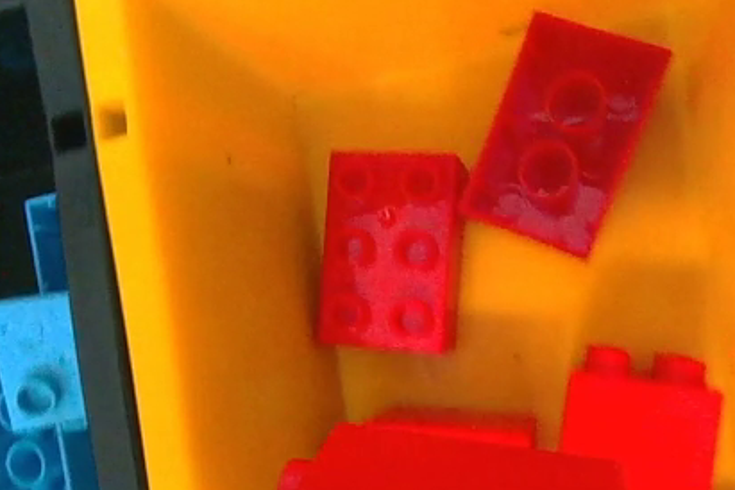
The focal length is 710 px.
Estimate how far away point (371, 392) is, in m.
0.19
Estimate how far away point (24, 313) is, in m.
0.17
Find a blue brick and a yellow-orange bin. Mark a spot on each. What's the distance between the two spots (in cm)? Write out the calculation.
Blue brick: pixel (29, 329), depth: about 16.8 cm
Yellow-orange bin: pixel (256, 47), depth: about 15.6 cm
Gap in the image plane: about 8.5 cm
Depth gap = 16.8 - 15.6 = 1.2 cm
Straight-line distance = sqrt(gap in the image plane^2 + depth gap^2) = sqrt(8.5^2 + 1.2^2) = 8.6 cm
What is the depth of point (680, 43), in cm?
16.1
